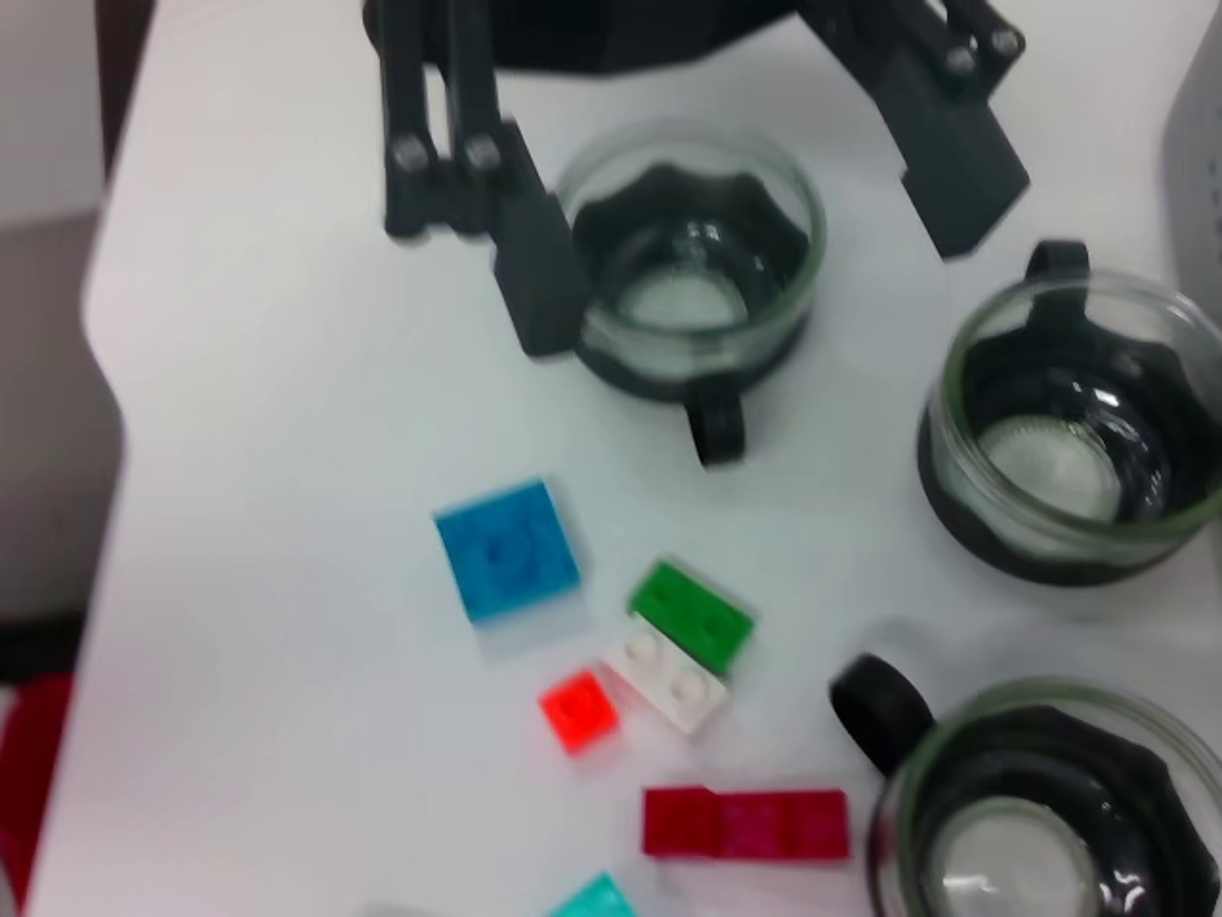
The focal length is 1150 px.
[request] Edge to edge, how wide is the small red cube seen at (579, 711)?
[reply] 1.5 cm
